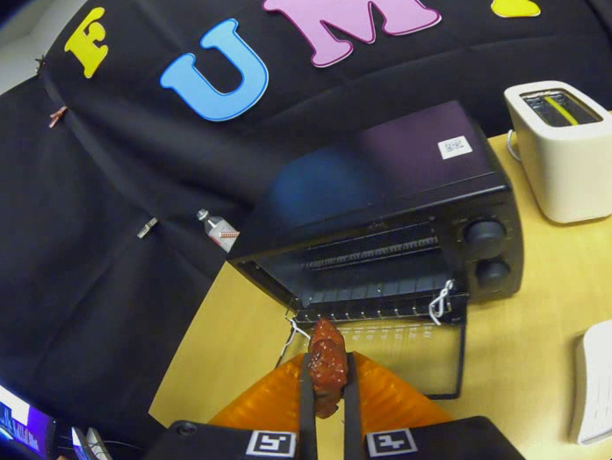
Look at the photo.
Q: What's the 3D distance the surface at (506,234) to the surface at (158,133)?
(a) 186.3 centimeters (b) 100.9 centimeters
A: b
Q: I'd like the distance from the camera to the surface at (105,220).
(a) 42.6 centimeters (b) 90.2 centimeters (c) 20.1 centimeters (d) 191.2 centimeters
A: b
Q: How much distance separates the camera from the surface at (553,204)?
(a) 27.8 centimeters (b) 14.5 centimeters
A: a
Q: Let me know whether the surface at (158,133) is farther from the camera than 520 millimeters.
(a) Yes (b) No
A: a
